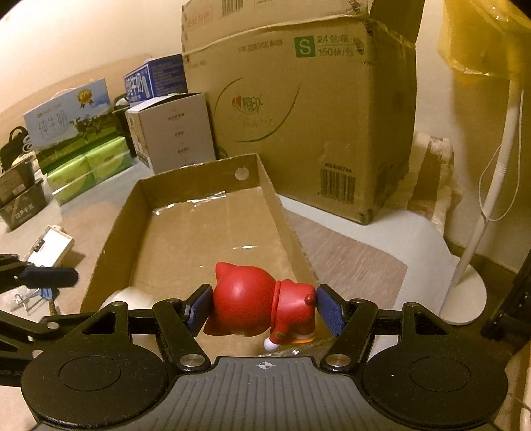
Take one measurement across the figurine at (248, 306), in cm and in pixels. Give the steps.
Real size ≈ 5.3 cm
Endpoints: (213, 300), (314, 318)
Size in the image = √((314 - 213)² + (318 - 300)²) = 103 px
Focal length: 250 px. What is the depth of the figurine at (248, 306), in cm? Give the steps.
Depth = focal length · real size / size in the image = 250 · 5.3 / 103 = 12.9 cm
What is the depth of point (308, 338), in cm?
12.8
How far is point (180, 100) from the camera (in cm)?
38.5
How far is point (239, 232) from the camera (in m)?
0.349
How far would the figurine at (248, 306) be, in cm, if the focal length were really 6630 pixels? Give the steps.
Depth = focal length · real size / size in the image = 6630 · 5.3 / 103 = 341.2 cm
